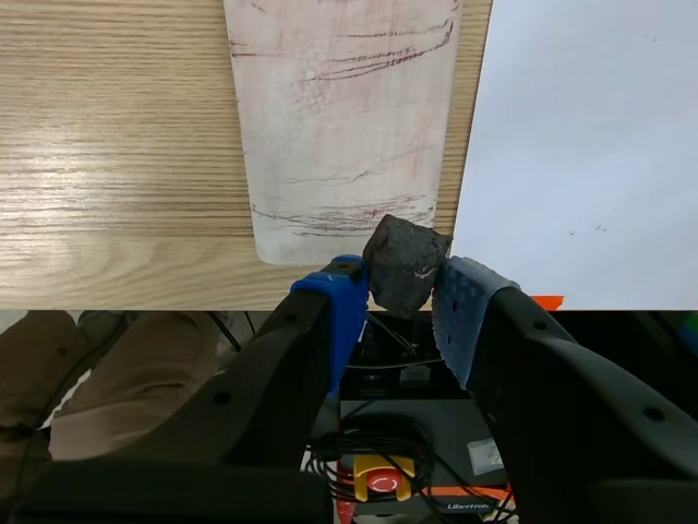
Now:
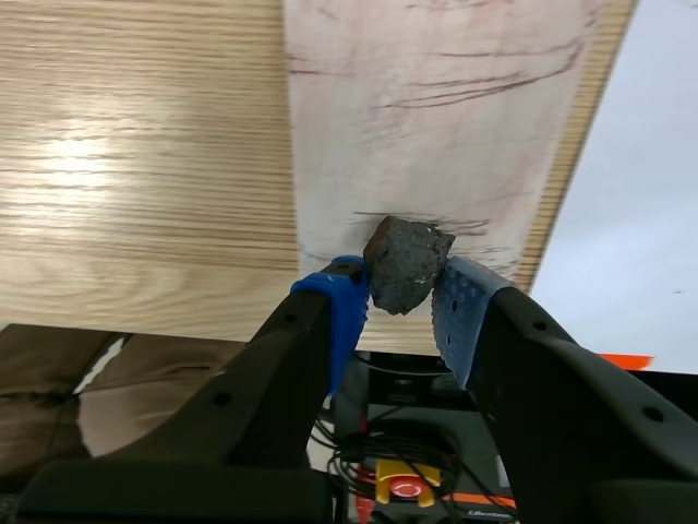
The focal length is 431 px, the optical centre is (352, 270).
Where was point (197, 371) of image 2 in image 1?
[171, 389]
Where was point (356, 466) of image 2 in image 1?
[333, 467]
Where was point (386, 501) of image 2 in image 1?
[365, 499]
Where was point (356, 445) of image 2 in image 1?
[331, 444]
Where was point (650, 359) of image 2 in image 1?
[562, 298]
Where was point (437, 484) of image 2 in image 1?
[413, 474]
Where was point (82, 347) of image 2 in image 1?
[50, 378]
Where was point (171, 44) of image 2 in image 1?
[134, 39]
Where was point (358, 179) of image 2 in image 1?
[294, 142]
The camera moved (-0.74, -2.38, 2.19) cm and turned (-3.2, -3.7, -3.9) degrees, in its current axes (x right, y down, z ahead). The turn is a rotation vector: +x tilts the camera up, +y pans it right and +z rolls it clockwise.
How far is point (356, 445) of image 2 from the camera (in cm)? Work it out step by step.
In image 1: (331, 444)
Lens distortion: small
Without the rotation = (331, 444) rotated by (3.2, 3.7, 3.9) degrees = (348, 415)
Parallax in y = 415 − 445 = -30 px
Pixels from centre = 415 − 270 = 145 px
Depth = (focal length × move down − pixels from centre × move ahead) ÷ parallax = (431 × (-2.38) − 145 × 2.19) ÷ (-30) = (-1025.78 − 317.55) ÷ (-30) = -1343.33 ÷ (-30) = 44.8 cm
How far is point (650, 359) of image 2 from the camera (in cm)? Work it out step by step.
In image 1: (562, 298)
Lens distortion: small
Without the rotation = (562, 298) rotated by (3.2, 3.7, 3.9) degrees = (595, 290)
Parallax in y = 290 − 359 = -69 px
Pixels from centre = 290 − 270 = 20 px
Depth = (focal length × move down − pixels from centre × move ahead) ÷ parallax = (431 × (-2.38) − 20 × 2.19) ÷ (-69) = (-1025.78 − 43.8) ÷ (-69) = -1069.58 ÷ (-69) = 15.5 cm
